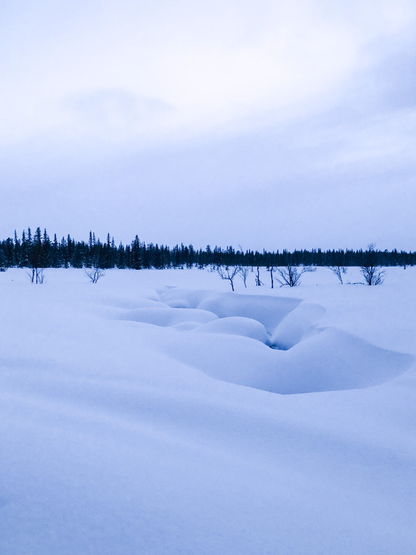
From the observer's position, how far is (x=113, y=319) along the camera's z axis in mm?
9617

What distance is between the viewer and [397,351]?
5.86 meters

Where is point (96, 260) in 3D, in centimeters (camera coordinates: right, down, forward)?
(-2123, -323, 5762)

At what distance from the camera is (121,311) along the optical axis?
1066cm

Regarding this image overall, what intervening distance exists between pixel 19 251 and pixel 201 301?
205ft

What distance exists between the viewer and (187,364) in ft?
18.7

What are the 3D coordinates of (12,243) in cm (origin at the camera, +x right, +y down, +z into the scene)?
(-4264, -744, 6588)

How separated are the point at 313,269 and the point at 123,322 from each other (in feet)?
158

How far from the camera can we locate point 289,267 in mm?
22891

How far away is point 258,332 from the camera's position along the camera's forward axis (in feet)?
33.6

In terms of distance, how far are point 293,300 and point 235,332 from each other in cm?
551

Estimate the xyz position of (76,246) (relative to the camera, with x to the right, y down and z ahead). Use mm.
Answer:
(-28155, -6543, 64938)

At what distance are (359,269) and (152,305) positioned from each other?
46.2 m

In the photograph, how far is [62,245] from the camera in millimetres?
68125

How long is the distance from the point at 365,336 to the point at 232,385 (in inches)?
152

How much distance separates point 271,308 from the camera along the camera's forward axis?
46.9 ft

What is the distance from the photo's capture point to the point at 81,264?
61.3m
